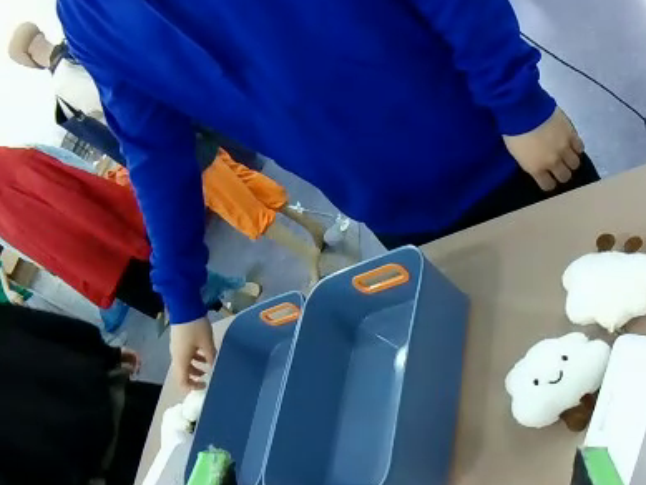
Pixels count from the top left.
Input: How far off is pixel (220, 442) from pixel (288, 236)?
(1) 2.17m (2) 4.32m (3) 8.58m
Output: 1
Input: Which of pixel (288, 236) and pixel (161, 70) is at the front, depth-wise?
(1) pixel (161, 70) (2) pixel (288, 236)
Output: 1
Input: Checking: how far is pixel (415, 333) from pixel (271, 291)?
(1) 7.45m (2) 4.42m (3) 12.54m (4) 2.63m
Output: 4
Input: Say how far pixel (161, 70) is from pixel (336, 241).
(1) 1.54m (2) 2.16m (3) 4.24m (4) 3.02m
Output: 2
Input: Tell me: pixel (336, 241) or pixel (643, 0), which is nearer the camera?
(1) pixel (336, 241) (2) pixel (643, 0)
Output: 2
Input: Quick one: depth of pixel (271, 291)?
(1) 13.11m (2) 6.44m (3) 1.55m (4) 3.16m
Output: 4
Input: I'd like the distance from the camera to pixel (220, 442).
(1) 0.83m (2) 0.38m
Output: 1
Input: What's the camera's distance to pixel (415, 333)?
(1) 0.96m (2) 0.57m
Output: 2
